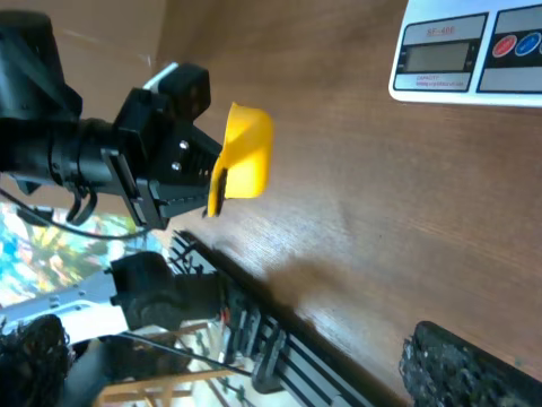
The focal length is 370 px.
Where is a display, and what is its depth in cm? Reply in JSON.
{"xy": [430, 58], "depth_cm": 29.9}
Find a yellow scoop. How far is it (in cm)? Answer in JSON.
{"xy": [239, 174], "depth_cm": 23.6}
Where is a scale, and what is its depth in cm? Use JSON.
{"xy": [504, 52], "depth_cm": 25.4}
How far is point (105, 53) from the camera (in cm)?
87.0
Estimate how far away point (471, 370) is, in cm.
7.1
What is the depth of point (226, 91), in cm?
61.0
